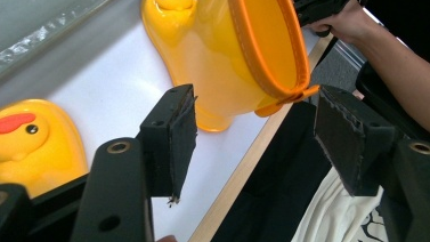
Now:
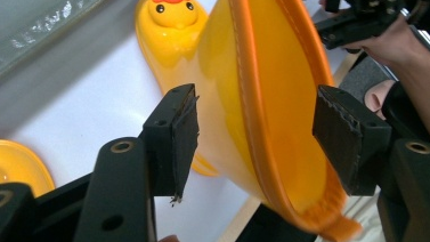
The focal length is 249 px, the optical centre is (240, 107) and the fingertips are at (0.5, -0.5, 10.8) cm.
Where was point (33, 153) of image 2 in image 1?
[63, 112]
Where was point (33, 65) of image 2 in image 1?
[59, 47]
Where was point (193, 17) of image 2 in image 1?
[189, 3]
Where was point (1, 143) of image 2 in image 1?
[39, 101]
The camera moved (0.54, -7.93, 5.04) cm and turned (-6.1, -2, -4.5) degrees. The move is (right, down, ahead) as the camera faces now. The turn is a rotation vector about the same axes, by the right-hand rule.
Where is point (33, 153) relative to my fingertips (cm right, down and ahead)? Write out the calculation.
Match in image 1: (63, 112)
Lens distortion: small
With the camera's turn undone = (63, 112) rotated by (6.1, 2, 4.5) degrees = (76, 72)
Parallax in y = 72 − 153 = -81 px
Pixels from centre = 72 − 107 = -35 px
Depth = (focal length × move down − pixels from centre × move ahead) ÷ parallax = (249 × (-7.93) − (-35) × 5.04) ÷ (-81) = (-1974.57 − (-176.4)) ÷ (-81) = -1798.17 ÷ (-81) = 22.2 cm
Right of the camera ≈ -18.7 cm
Down from the camera ≈ 4.1 cm
Offset = (right, down, depth) − fingertips = (-18.7, 4.1, 22.2) − (0.5, -0.5, 10.8) = (-19.2, 4.6, 11.4) cm
Between the fingers? no
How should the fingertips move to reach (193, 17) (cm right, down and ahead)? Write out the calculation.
Match in image 1: (189, 3)
Lens distortion: small
With the camera's turn undone = (189, 3) rotated by (6.1, 2, 4.5) degrees = (205, -33)
Parallax in y = -33 − 17 = -50 px
Pixels from centre = -33 − 107 = -140 px
Depth = (focal length × move down − pixels from centre × move ahead) ÷ parallax = (249 × (-7.93) − (-140) × 5.04) ÷ (-50) = (-1974.57 − (-705.6)) ÷ (-50) = -1268.97 ÷ (-50) = 25.4 cm
Right of the camera = (x − centre x) × depth ÷ focal length = (193 − 240) × 25.4 ÷ 249 = -4.8 cm
Down from the camera = (y − centre y) × depth ÷ focal length = (17 − 107) × 25.4 ÷ 249 = -9.2 cm
Offset = (right, down, depth) − fingertips = (-4.8, -9.2, 25.4) − (0.5, -0.5, 10.8) = (-5.3, -8.7, 14.6) cm
Between the fingers? no
